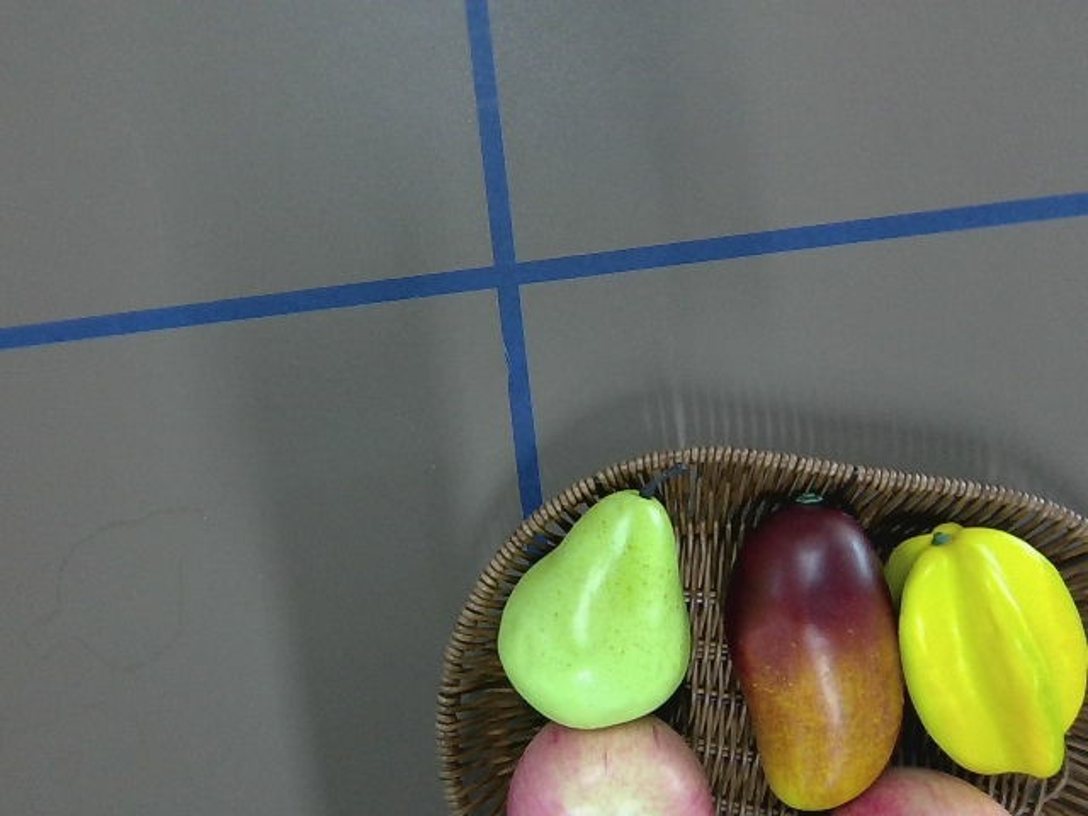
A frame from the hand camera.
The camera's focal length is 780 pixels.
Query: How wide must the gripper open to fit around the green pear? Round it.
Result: 3in.
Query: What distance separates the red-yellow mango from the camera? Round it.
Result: 12in.
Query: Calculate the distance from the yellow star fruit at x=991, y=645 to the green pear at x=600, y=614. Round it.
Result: 6in.
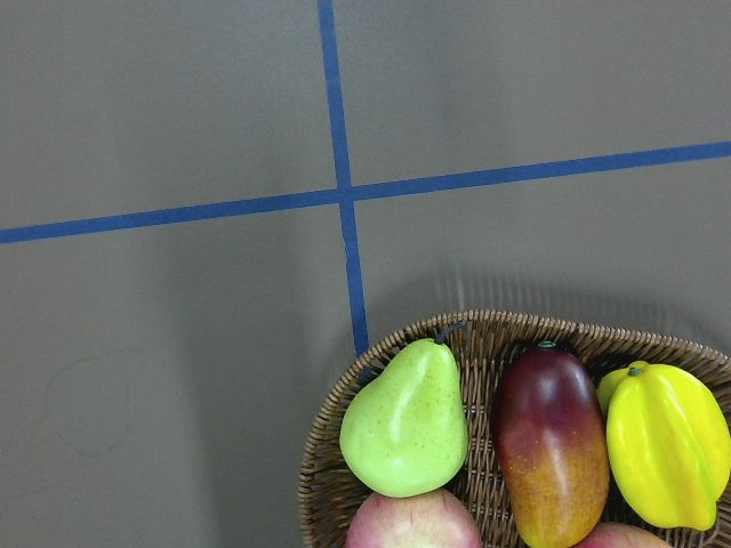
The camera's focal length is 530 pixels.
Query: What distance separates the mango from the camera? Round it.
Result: 12in.
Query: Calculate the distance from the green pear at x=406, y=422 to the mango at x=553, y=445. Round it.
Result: 3in.
